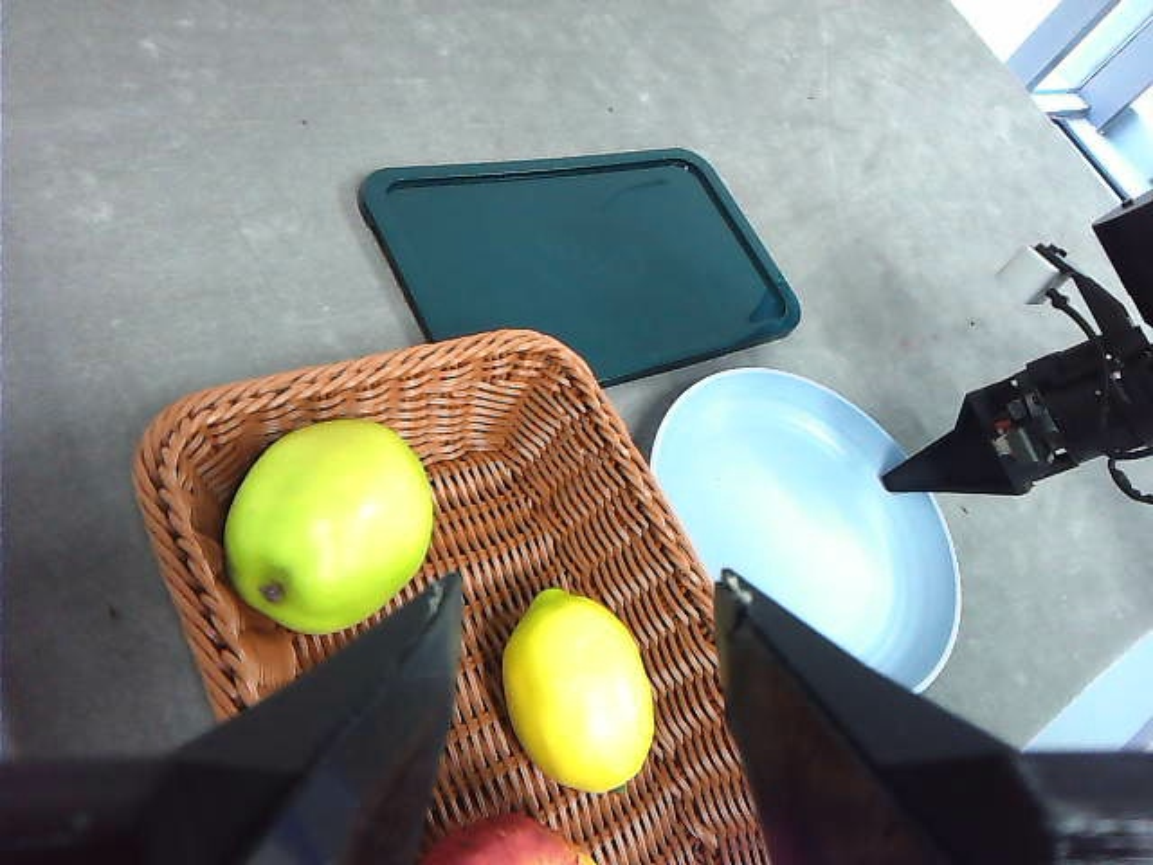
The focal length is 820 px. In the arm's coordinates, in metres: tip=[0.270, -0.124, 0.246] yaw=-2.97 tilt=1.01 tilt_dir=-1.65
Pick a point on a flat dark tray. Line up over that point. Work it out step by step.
Flat dark tray: pixel (577, 251)
Spot straight below the gripper: (364, 834)
Error right in the image ≈ 0.079 m
Error up in the image ≈ 0.334 m
Image right, in the arm's axes = (cos(yaw), sin(yaw)) = (cos(-2.97), sin(-2.97)) = (-0.985, -0.171)
Image up, in the arm's axes = (-sin(yaw), cos(yaw)) = (0.171, -0.985)
Move = error right × image right + error up × image up = 0.079 × (-0.985, -0.171) + 0.334 × (0.171, -0.985) = (-0.021, -0.342) m
New position = tip + move = (0.270, -0.124) + (-0.021, -0.342) = (0.249, -0.466) m
Length of the move = √((-0.021)² + (-0.342)²) = 0.343 m
Lined up before the move (within 0.02 m)? 0.343 ≥ 0.02, so no
